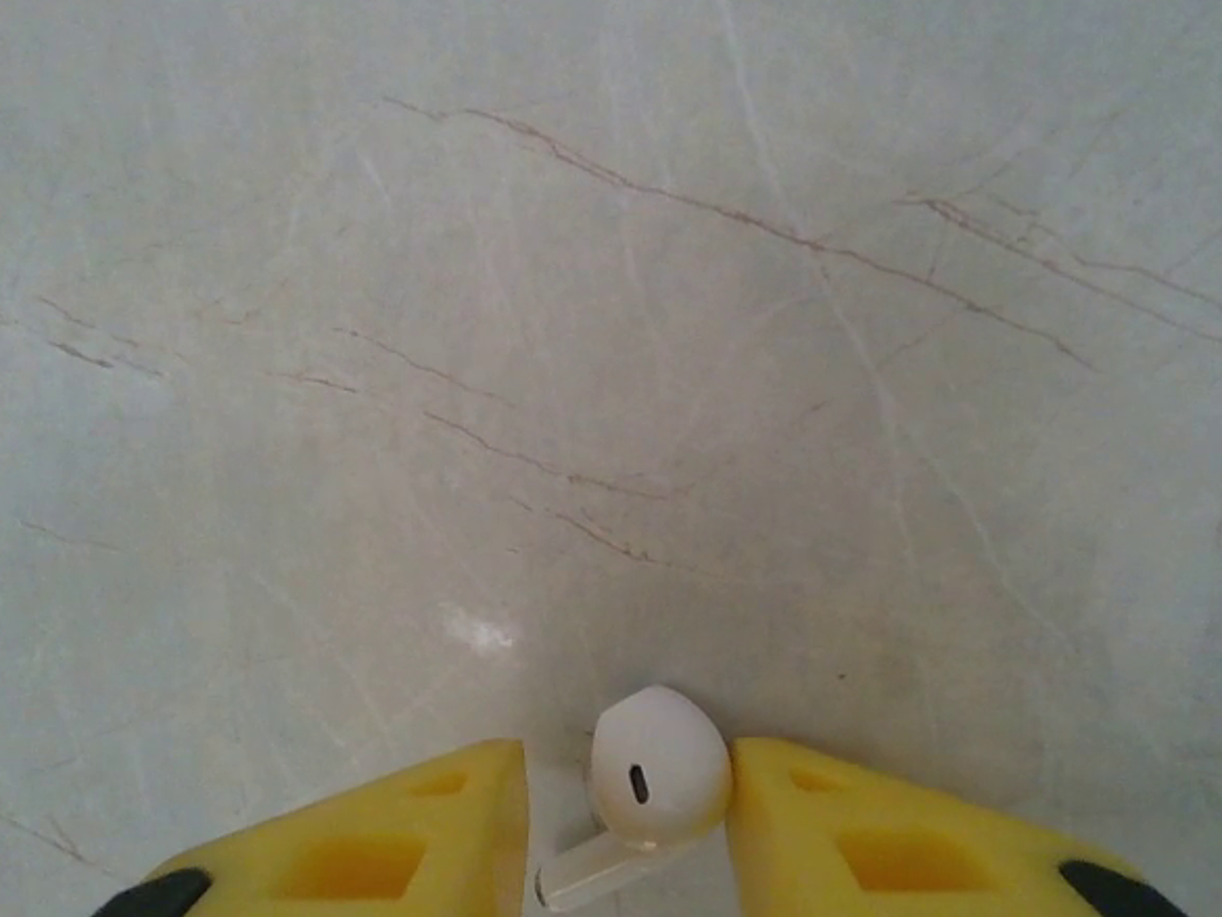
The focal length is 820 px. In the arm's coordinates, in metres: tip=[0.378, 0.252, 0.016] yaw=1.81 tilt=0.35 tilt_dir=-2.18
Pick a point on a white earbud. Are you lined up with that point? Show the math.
White earbud: at (659, 782)
Where the gripper would land: (628, 782)
Offset right in the image ≈ 0.004 m
Offset up in the image ≈ 0.004 m
Image right, in the arm's axes = (cos(yaw), sin(yaw)) = (cos(1.81), sin(1.81)) = (-0.237, 0.972)
Image up, in the arm's axes = (-sin(yaw), cos(yaw)) = (-0.972, -0.237)
Move = offset right × image right + offset up × image up = 0.004 × (-0.237, 0.972) + 0.004 × (-0.972, -0.237) = (-0.005, 0.003) m
New position = tip + move = (0.378, 0.252) + (-0.005, 0.003) = (0.373, 0.255) m
Length of the move = √((-0.005)² + 0.003²) = 0.006 m
Lined up (within 0.02 m)? 0.006 < 0.02, so yes
